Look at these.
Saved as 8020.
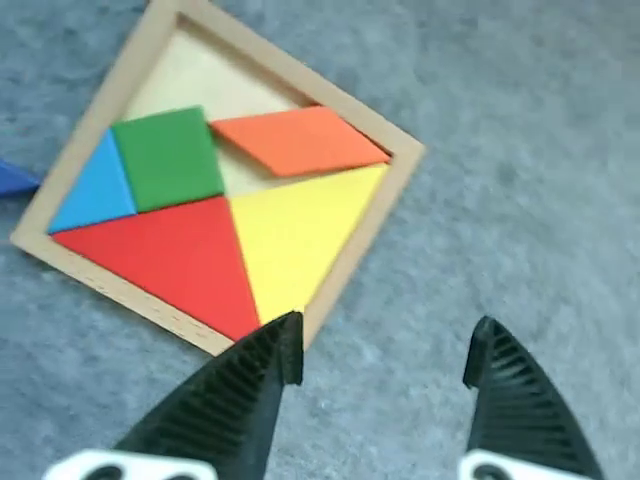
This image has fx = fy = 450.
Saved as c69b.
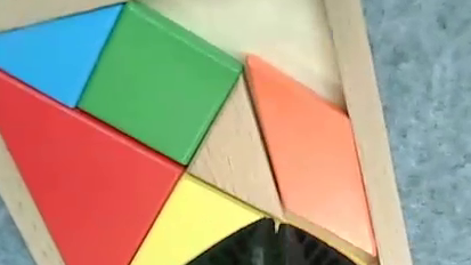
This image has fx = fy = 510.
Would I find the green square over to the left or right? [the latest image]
left
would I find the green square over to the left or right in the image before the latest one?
left
